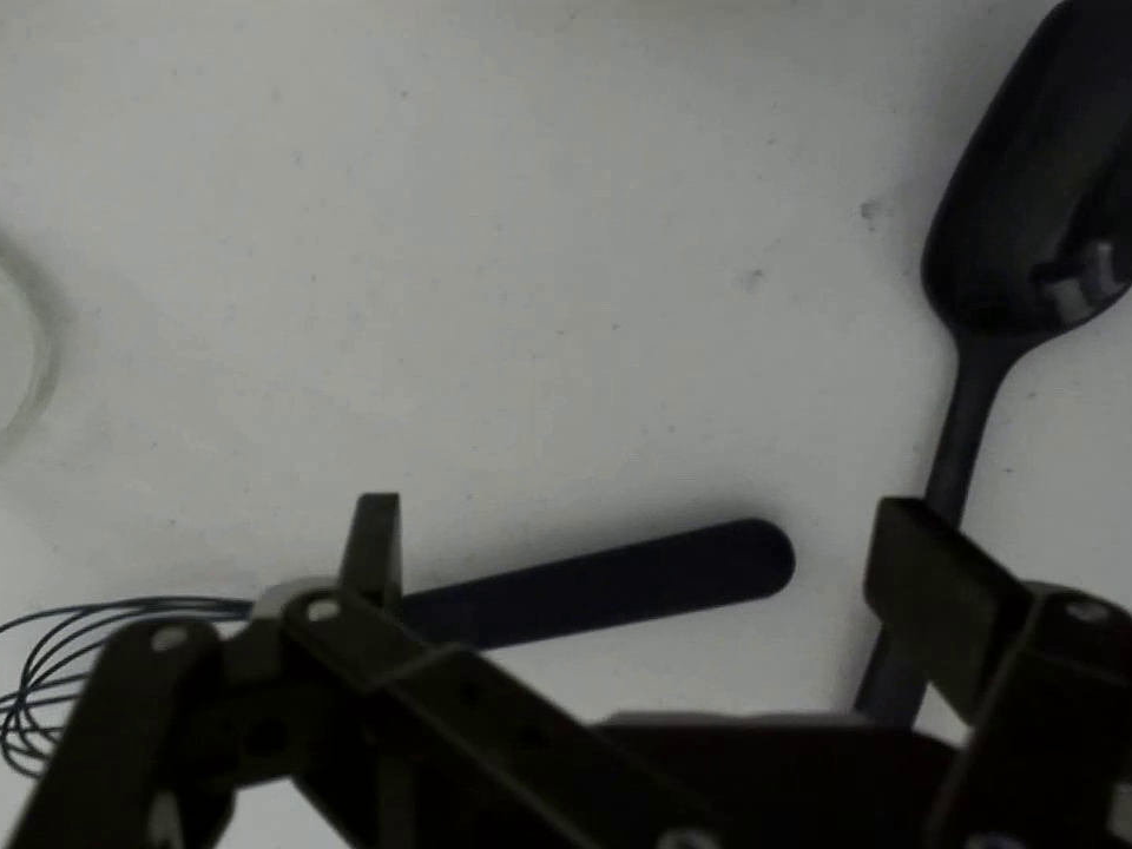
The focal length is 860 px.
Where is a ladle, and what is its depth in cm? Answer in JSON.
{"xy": [1058, 177], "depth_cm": 20.1}
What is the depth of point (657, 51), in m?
0.23
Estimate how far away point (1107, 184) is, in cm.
20.1
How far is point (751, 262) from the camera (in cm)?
24.1
